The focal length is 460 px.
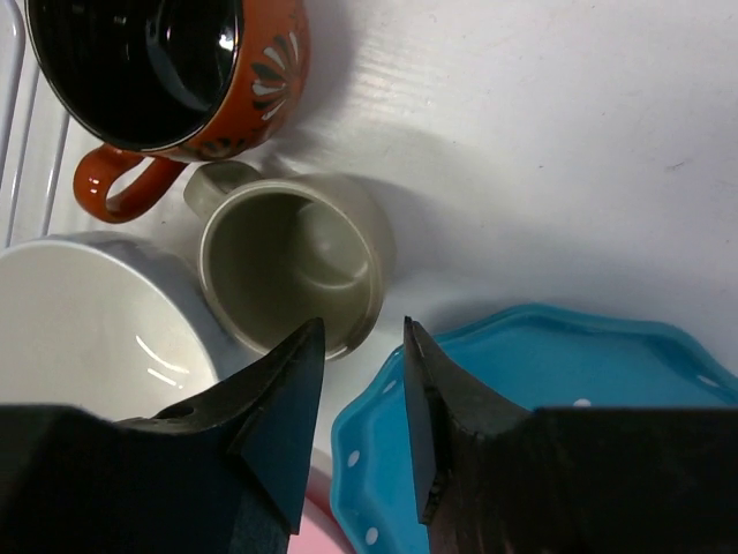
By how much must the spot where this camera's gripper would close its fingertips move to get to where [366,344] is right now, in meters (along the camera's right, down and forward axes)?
(0.000, 0.014, 0.065)

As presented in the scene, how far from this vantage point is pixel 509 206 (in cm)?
18.0

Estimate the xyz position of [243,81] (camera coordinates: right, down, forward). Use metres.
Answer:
(-0.039, -0.056, 0.131)

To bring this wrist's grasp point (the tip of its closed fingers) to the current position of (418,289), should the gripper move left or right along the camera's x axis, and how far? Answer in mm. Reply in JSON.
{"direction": "right", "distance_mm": 23}

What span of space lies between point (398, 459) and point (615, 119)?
0.176 metres

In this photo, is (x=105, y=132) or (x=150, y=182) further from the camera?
(x=150, y=182)

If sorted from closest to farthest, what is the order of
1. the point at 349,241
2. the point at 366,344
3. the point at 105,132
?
the point at 105,132 < the point at 349,241 < the point at 366,344

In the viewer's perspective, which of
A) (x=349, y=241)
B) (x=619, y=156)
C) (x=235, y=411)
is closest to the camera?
(x=235, y=411)

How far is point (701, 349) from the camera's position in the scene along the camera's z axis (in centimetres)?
15.8

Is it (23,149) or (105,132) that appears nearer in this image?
(105,132)

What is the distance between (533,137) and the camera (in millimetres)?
170

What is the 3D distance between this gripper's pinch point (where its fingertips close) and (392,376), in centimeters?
5.3

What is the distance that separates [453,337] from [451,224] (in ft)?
0.155

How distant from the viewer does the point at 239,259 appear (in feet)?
0.549

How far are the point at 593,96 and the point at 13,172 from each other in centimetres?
27.0

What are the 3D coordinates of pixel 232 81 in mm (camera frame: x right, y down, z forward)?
(-42, -55, 128)

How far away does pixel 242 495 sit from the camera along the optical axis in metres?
0.068

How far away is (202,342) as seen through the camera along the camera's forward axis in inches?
6.10

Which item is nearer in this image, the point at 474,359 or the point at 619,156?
the point at 619,156

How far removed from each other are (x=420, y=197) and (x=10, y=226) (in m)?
0.218

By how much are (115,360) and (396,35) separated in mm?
193

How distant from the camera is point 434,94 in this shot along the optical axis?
6.77 inches

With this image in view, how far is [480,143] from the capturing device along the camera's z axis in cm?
17.4

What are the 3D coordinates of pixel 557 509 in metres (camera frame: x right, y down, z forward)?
(0.012, 0.016, 0.031)

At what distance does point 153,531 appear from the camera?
0.049 m

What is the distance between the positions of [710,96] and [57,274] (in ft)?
0.813

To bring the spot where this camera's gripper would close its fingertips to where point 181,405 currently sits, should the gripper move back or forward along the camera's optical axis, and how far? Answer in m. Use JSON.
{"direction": "back", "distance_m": 0.069}
